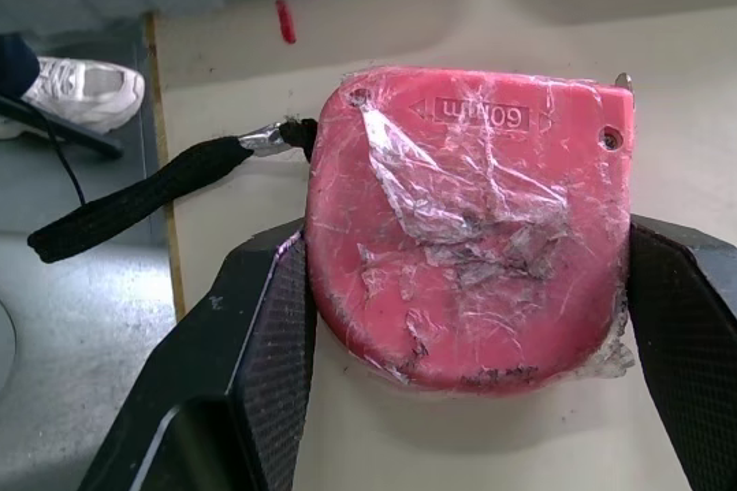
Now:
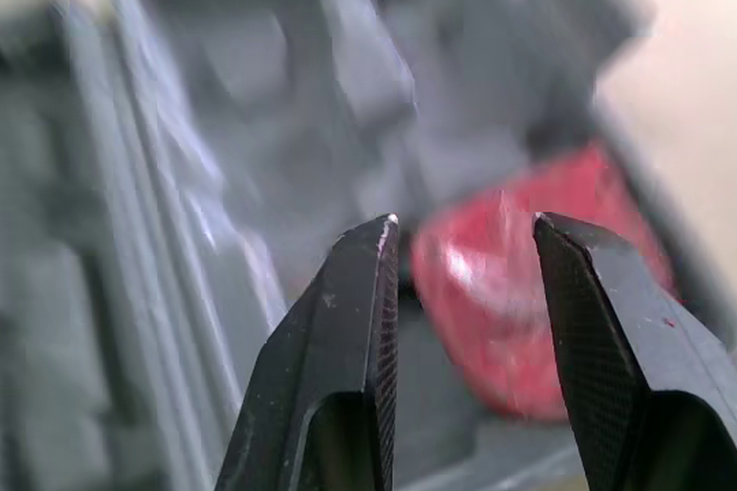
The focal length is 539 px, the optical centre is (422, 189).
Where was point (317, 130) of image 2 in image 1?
out of view
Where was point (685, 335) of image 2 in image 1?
on the gripper
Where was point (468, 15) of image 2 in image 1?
out of view
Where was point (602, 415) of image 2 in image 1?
on the gripper
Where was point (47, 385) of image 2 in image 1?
out of view
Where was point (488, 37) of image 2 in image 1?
out of view
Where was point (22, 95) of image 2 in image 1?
out of view
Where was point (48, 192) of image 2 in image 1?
out of view
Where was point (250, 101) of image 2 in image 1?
out of view
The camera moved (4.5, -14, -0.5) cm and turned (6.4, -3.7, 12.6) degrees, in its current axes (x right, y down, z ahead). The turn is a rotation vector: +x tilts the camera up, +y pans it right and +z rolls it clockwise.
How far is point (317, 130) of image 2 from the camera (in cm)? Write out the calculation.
In image 1: out of view, so can't triangulate
Depth by eye ~ 17.7 cm
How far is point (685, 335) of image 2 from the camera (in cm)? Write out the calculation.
In image 1: it moves with the camera, so can't triangulate
Depth by eye ~ 6.3 cm
